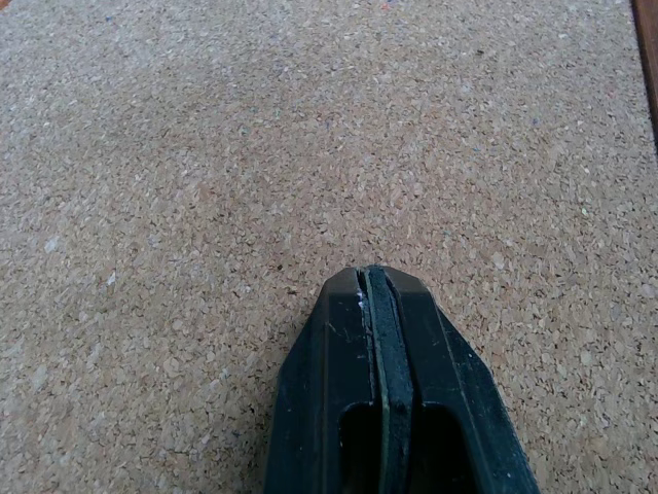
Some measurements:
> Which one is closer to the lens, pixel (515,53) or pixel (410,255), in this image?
Comparing pixel (515,53) with pixel (410,255), the nearer to the camera is pixel (410,255).
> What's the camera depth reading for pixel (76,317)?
The depth of pixel (76,317) is 106 millimetres.
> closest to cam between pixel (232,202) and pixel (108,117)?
Measured from the camera, the closer of pixel (232,202) and pixel (108,117) is pixel (232,202).
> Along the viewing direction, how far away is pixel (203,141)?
The image puts pixel (203,141) at a depth of 133 millimetres.
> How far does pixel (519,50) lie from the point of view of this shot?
From the look of it, pixel (519,50) is 146 millimetres from the camera.
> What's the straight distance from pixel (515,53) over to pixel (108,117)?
A string stretched from pixel (515,53) to pixel (108,117) would measure 148 millimetres.
